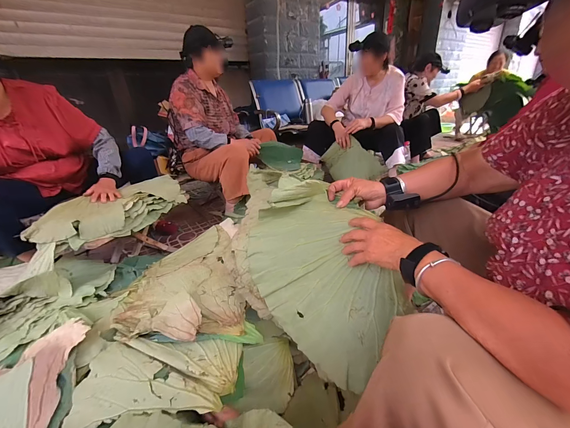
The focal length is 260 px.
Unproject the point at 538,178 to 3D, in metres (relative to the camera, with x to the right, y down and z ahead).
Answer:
(0.381, -0.054, 0.385)

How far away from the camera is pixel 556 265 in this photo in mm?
314

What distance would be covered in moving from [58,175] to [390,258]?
1.466m

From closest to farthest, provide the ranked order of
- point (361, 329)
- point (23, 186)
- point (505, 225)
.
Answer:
point (505, 225) < point (361, 329) < point (23, 186)

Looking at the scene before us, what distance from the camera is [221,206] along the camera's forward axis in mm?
1904

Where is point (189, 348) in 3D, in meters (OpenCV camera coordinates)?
(-0.204, 0.287, 0.546)

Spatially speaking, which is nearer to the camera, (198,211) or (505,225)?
(505,225)

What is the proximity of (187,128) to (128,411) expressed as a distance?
133.1cm

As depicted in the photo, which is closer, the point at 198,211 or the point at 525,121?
the point at 525,121

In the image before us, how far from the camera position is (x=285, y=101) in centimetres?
254.0

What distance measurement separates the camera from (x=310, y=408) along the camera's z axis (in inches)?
24.21

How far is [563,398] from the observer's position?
0.740 ft

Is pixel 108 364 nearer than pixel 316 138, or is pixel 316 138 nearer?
pixel 108 364

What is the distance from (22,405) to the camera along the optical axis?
1.839 ft

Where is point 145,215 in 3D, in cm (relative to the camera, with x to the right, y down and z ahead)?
(-56.5, 0.5, 103.7)

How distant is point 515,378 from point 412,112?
275.6 cm

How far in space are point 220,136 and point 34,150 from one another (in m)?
0.826

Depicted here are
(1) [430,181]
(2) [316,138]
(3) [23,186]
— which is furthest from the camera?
(2) [316,138]

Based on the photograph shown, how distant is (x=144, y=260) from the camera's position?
1.188 meters

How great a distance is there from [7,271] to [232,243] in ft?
4.075

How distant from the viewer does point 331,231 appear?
1.834 feet

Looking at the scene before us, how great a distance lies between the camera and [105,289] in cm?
93.3

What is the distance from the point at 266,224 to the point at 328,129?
145.8 cm
